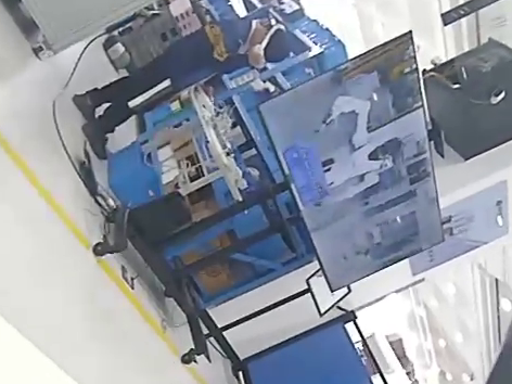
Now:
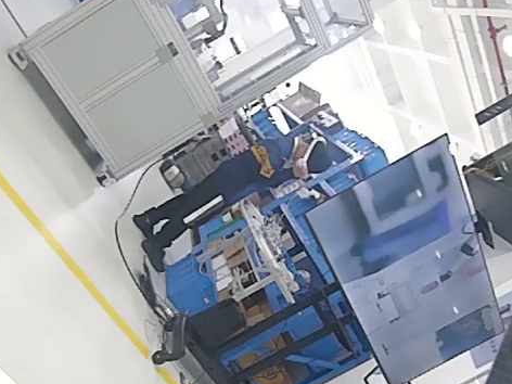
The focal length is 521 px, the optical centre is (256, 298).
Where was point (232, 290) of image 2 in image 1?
[178, 183]
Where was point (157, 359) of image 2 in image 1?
[98, 251]
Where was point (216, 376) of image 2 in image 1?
[159, 271]
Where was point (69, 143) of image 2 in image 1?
[0, 5]
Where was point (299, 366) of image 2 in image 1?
[243, 264]
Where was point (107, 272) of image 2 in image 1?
[45, 156]
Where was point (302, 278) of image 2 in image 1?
[250, 175]
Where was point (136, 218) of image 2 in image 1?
[76, 99]
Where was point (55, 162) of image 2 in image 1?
out of view
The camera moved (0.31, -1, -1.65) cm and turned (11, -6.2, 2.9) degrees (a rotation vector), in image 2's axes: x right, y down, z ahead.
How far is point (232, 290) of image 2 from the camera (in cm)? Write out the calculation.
In image 1: (178, 183)
Lens distortion: small
With the camera's turn undone = (178, 183) rotated by (-11, 6.2, -2.9) degrees = (233, 288)
Shift in y = 288 - 290 = -2 px, too small to triangulate
Estimated depth ≈ 343.7 cm
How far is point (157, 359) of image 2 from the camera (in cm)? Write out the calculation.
In image 1: (98, 251)
Lens distortion: small
With the camera's turn undone = (98, 251) rotated by (-11, 6.2, -2.9) degrees = (158, 358)
Shift in x = 158 - 157 = 1 px, too small to triangulate
Estimated depth ≈ 259.1 cm
